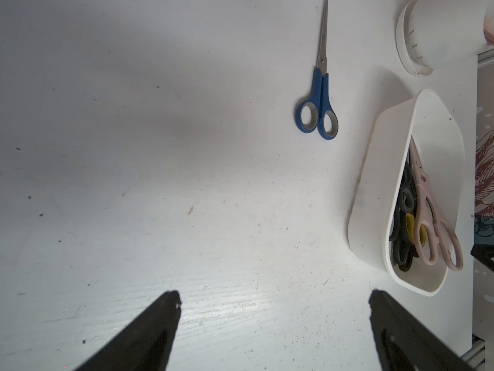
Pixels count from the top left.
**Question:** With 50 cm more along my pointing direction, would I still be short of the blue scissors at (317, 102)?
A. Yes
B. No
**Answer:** B.

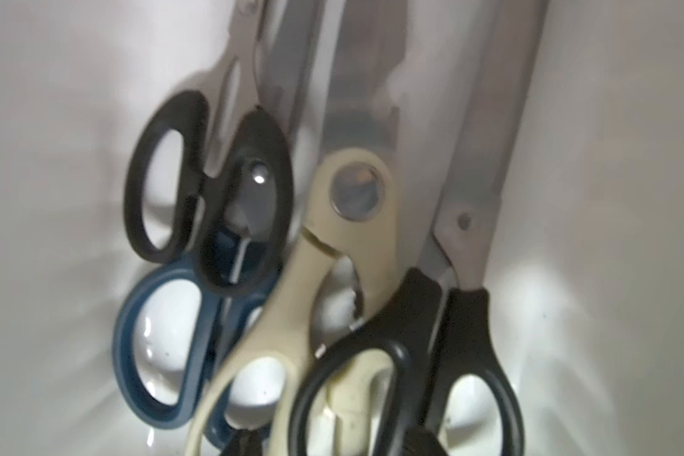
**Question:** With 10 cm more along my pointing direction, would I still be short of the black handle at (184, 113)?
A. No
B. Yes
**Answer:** A.

